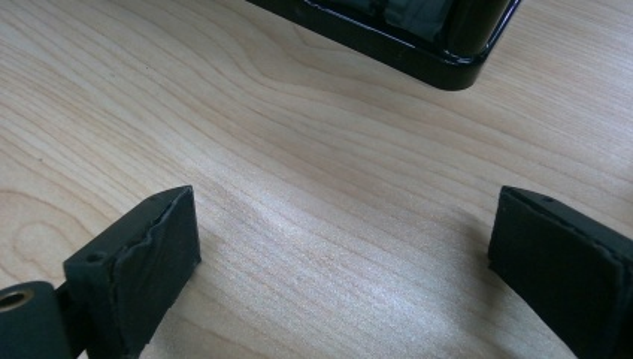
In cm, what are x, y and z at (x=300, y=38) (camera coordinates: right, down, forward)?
(-0.7, -6.2, 14.2)

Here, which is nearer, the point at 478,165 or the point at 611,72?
the point at 478,165

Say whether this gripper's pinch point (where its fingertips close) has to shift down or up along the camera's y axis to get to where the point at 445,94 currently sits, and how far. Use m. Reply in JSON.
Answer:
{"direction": "up", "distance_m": 0.039}

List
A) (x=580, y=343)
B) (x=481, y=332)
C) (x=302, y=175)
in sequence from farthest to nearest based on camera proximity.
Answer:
(x=302, y=175) > (x=481, y=332) > (x=580, y=343)

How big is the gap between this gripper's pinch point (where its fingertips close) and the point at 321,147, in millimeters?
19

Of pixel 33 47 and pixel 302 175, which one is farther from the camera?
pixel 33 47

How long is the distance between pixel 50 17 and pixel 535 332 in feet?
0.740

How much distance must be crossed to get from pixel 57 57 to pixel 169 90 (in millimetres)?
55

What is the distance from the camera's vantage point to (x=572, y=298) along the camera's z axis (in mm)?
63

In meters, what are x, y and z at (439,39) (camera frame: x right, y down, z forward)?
(0.046, -0.051, 0.119)

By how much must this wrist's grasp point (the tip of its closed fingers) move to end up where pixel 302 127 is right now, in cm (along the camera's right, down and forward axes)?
(-1.4, -2.5, 0.7)

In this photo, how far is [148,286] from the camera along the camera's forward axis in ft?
0.206

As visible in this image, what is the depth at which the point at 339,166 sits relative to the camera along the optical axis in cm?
11.1

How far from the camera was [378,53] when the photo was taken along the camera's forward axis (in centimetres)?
13.2

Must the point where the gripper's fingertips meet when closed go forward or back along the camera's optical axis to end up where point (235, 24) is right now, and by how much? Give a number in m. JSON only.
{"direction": "forward", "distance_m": 0.034}

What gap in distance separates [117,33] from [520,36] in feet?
0.588

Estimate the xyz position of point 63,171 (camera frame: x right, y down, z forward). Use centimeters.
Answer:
(-8.7, -0.3, 11.1)

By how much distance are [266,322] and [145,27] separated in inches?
5.42

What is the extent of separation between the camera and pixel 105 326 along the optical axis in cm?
5.4

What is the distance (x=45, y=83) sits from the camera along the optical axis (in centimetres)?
13.1

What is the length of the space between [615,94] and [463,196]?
81mm

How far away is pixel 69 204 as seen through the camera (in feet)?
0.345

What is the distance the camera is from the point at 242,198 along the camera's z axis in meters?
0.106

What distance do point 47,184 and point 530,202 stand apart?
0.144 meters

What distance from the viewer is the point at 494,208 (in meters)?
0.104

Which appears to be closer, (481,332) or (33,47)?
(481,332)

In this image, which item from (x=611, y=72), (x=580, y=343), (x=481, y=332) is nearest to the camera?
(x=580, y=343)
